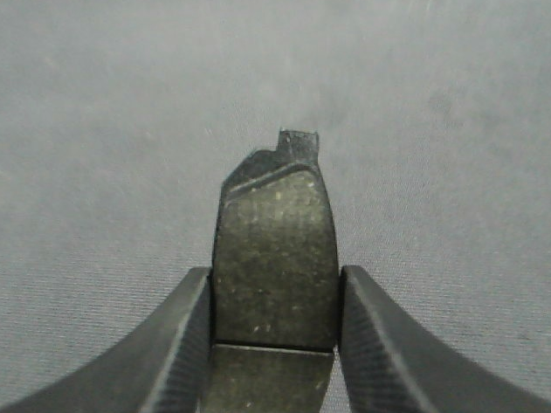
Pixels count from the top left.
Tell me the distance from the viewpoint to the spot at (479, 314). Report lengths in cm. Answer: 29.2 cm
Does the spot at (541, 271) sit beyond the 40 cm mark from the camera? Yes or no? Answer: No
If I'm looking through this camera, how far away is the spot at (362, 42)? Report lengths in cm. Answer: 45.0 cm
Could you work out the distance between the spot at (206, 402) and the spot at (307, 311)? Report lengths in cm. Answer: 3.7 cm
